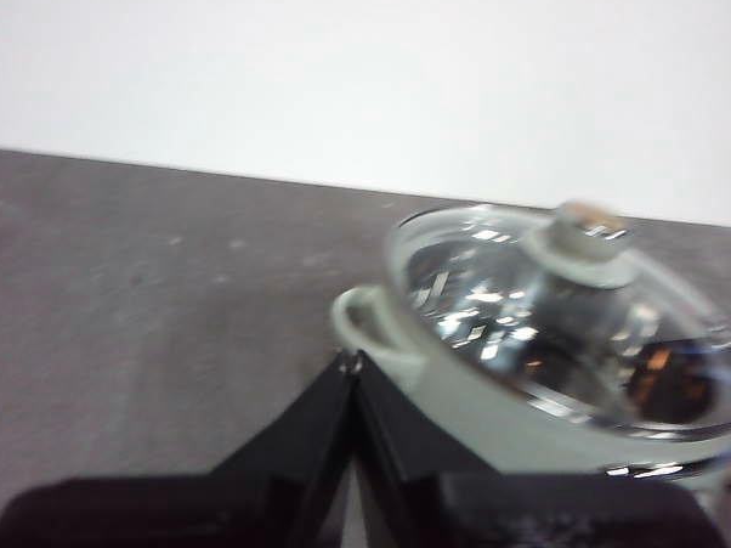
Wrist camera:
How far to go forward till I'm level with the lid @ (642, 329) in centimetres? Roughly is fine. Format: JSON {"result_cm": 25}
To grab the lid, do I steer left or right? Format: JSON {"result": "right"}
